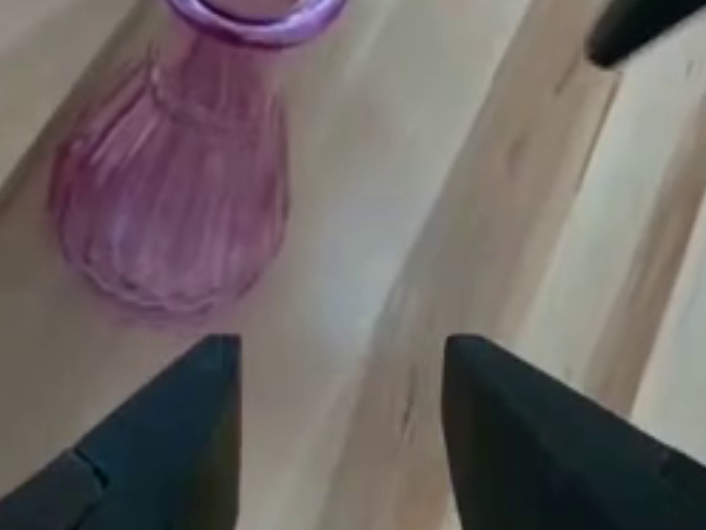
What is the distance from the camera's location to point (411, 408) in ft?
0.95

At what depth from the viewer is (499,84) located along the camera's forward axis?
0.33 meters

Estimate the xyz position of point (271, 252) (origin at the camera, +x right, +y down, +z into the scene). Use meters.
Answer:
(-0.025, -0.004, 0.276)

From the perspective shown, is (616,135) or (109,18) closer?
(109,18)

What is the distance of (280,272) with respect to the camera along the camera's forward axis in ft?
0.95

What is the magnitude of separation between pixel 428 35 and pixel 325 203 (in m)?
0.08

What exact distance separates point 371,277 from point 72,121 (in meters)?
0.10

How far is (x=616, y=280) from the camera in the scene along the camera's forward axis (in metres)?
0.32

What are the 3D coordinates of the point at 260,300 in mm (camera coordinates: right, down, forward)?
(-29, 11, 284)

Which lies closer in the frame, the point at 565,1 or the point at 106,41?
the point at 106,41

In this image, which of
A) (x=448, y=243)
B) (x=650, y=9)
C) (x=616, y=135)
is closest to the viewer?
(x=650, y=9)

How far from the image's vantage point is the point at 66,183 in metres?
0.25

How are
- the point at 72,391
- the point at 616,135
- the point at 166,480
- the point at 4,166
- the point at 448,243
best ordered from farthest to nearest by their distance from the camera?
the point at 616,135 > the point at 448,243 > the point at 72,391 > the point at 4,166 > the point at 166,480

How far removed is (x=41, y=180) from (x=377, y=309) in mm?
112

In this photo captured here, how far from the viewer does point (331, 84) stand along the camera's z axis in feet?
1.03

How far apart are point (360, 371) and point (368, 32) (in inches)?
4.73

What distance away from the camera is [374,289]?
297 millimetres

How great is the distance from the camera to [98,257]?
258 mm

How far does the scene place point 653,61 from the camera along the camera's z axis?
35.7cm

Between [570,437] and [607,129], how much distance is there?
0.912 ft

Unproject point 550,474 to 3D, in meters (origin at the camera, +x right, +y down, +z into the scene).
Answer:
(0.016, 0.017, 0.078)

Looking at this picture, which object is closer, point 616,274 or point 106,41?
point 106,41

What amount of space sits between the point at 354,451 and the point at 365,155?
0.10 meters
